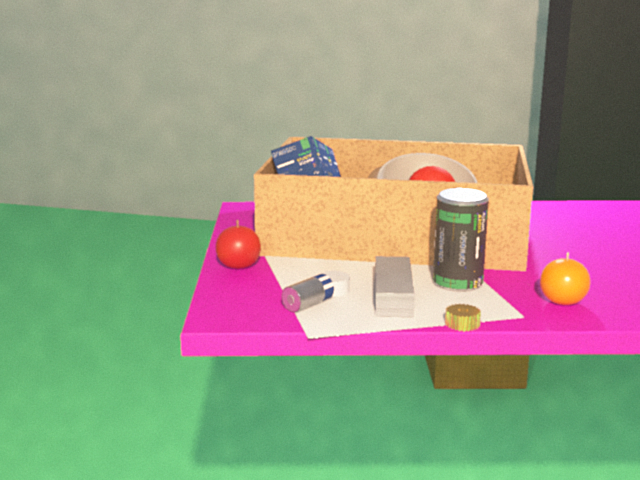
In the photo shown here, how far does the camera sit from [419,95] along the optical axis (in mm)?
3891

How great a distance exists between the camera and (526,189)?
3.871 ft

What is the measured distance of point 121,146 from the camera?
433.7 centimetres

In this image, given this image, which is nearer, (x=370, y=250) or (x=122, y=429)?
(x=370, y=250)

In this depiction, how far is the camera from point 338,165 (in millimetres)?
1474

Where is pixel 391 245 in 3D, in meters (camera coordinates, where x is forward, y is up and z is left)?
(1.235, -0.008, -0.100)

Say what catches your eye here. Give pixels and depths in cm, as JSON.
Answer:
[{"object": "battery", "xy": [307, 292], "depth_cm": 106.9}, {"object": "block", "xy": [394, 287], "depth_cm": 107.0}]

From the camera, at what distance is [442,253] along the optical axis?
44.57 inches

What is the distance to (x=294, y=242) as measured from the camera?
1256mm

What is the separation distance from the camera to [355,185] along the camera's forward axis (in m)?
1.216

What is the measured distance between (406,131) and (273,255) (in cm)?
277.2

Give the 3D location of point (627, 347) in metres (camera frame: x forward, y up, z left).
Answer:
(1.031, -0.125, -0.358)

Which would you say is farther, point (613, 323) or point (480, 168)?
point (480, 168)

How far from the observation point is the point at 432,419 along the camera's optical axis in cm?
252.1

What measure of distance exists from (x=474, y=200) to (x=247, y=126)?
311.9 cm

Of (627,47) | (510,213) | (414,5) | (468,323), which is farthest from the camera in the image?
(414,5)

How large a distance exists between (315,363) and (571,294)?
1841 mm

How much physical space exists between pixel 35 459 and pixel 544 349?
5.560 ft
